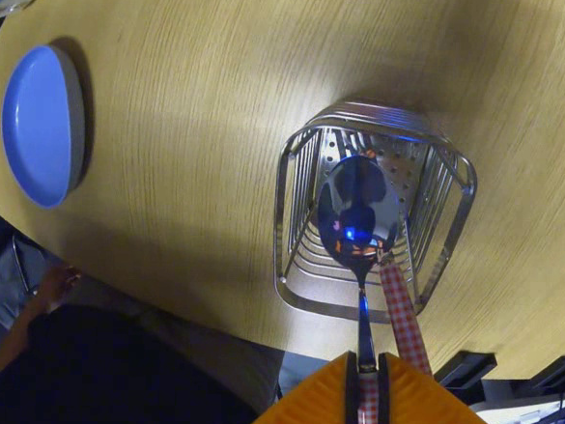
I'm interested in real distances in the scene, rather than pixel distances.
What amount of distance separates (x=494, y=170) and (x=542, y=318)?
0.686 feet

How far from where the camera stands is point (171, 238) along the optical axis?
308 millimetres

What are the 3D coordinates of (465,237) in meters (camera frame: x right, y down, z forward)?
(0.139, 0.022, 0.214)

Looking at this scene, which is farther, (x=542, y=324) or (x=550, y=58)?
(x=542, y=324)

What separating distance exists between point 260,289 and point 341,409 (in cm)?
22.7

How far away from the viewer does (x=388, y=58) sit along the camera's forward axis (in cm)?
16.8

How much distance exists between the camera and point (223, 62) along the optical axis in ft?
0.666

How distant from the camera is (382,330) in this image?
0.974ft

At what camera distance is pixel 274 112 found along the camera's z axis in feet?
0.694

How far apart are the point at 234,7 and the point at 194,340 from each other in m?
0.408

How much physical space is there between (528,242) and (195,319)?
0.383 m

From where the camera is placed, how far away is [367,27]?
0.161 meters

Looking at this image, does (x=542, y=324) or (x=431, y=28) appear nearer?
(x=431, y=28)

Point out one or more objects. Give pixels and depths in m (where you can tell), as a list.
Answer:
- wire cutlery holder (452, 198)
- blue plate (42, 126)
- wooden table (206, 58): 0.205 m
- spoon (354, 212)

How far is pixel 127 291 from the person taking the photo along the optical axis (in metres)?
0.397

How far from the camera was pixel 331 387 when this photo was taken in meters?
0.100

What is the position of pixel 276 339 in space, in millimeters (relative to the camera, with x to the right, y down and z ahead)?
(-15, 173, 354)

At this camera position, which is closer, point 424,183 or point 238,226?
point 424,183
